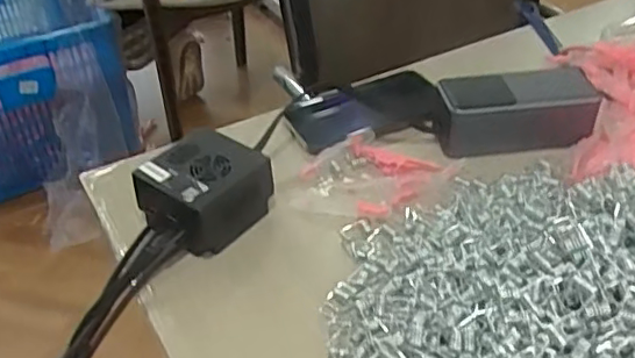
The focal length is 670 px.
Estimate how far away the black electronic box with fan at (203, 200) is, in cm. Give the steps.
Edges: (148, 225), (262, 153)
True size ≈ 10.2 cm
Apparent size = √((262 - 148)² + (225 - 153)²) = 135 px
Distance = focal length × true size / apparent size = 670 × 10.2 / 135 = 50.6 cm
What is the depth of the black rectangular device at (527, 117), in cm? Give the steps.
Edges: (434, 120), (600, 103)
True size ≈ 14.2 cm
Apparent size = √((600 - 434)² + (120 - 103)²) = 167 px
Distance = focal length × true size / apparent size = 670 × 14.2 / 167 = 57.0 cm
